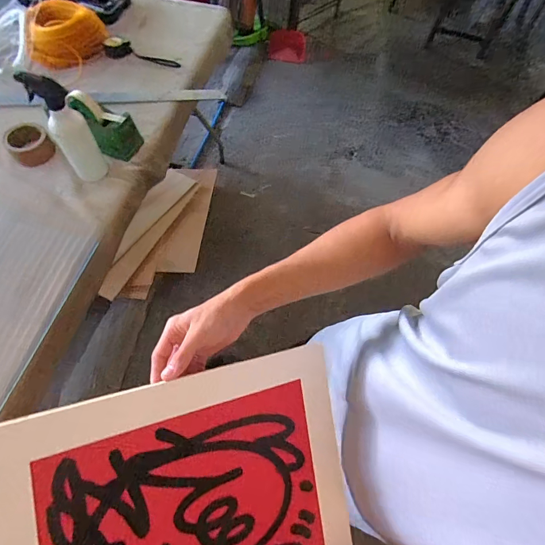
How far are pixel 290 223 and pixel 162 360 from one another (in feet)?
4.987

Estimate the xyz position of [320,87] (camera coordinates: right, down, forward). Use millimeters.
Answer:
(263, -1021, 1887)

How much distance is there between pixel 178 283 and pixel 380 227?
1215 mm

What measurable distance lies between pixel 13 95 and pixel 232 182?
3.339 feet

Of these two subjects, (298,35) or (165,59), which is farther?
(298,35)

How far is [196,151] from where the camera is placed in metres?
1.801

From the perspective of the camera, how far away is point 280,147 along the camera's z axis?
1977 millimetres

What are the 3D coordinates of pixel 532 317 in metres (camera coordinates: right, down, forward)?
(0.136, 0.023, 0.192)

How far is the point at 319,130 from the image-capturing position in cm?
196.2

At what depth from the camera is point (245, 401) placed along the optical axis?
1.364 ft

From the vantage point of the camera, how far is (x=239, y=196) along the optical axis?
69.40 inches

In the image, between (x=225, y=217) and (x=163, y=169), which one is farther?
(x=225, y=217)

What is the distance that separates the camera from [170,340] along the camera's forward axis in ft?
1.316

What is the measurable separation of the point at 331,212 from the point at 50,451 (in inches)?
71.18

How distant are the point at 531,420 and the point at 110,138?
2.822 feet

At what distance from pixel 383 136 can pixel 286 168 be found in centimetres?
57.3

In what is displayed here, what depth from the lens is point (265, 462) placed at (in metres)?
0.425

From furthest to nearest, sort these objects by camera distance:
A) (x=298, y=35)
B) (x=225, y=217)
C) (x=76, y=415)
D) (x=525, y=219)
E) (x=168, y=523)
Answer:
1. (x=298, y=35)
2. (x=225, y=217)
3. (x=168, y=523)
4. (x=76, y=415)
5. (x=525, y=219)

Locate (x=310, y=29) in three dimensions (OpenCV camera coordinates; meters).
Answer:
(0.246, -1.595, 2.220)

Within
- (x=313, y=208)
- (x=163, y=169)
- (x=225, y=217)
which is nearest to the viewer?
(x=163, y=169)

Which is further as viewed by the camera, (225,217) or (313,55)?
(313,55)

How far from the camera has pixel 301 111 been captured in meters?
1.949

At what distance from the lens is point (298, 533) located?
1.438ft
